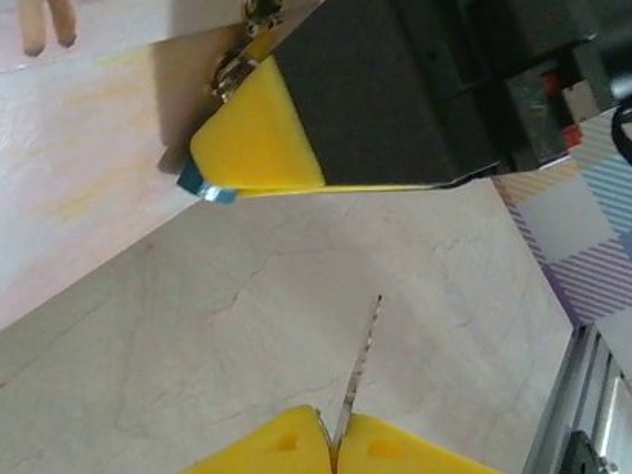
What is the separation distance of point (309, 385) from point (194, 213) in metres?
0.115

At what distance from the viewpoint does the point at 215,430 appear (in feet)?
0.929

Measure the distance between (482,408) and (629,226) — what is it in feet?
1.186

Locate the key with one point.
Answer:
[352, 387]

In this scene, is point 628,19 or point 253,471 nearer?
point 253,471

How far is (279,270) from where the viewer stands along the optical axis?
361 mm

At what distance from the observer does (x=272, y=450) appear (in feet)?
0.262

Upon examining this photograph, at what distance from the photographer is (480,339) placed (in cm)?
51.1

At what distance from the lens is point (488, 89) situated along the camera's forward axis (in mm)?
157

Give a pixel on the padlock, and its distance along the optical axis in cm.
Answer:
[198, 180], 17.9 cm

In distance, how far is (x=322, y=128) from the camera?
155mm

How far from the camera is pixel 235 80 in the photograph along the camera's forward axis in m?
0.180

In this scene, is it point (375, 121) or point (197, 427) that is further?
point (197, 427)

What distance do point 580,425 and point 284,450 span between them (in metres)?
0.593

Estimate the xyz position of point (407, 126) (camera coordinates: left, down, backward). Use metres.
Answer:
(-0.024, -0.029, -0.154)

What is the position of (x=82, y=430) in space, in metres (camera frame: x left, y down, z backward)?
(0.091, 0.076, -0.239)

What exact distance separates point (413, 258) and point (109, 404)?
289 mm

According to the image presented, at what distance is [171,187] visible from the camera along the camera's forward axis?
0.626 feet
